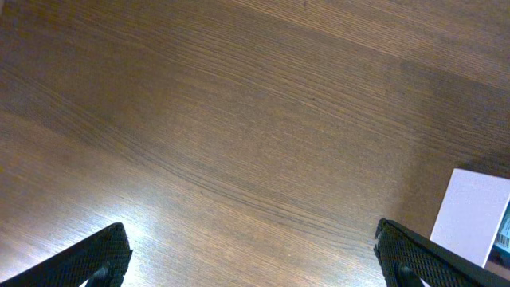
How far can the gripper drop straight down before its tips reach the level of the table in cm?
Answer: 28.1 cm
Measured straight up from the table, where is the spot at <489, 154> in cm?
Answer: 0.0 cm
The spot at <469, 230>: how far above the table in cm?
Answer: 6.3 cm
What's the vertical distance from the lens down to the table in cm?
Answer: 37.4 cm
